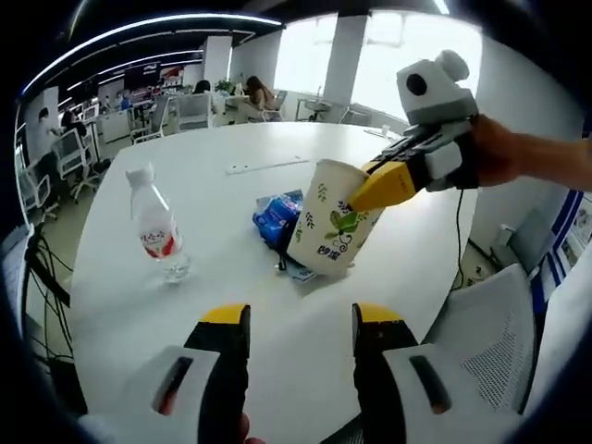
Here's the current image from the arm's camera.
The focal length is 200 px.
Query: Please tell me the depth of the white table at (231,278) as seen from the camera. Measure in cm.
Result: About 26.4 cm from the camera.
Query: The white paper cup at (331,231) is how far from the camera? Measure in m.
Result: The depth is 0.137 m.
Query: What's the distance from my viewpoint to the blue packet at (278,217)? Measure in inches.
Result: The blue packet at (278,217) sits about 13.8 in away.
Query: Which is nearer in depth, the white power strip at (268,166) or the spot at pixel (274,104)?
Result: The white power strip at (268,166) is in front.
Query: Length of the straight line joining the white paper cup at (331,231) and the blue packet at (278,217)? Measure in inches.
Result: I get 8.8 in.
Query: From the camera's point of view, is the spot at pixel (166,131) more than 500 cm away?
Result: No
